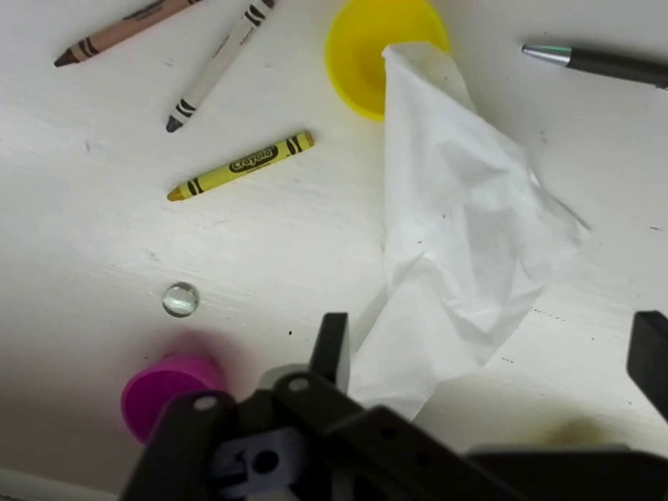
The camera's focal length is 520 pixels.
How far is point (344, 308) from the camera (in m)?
0.33
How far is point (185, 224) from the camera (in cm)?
30.8
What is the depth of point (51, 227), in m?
0.30
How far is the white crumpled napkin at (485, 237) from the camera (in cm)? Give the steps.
Actual size ≈ 11.9 cm
Edge pixels: (384, 228), (578, 247)
Apparent size = √((578 - 384)² + (247 - 228)²) = 195 px
Distance from the camera = focal length × actual size / apparent size = 520 × 11.9 / 195 = 31.7 cm
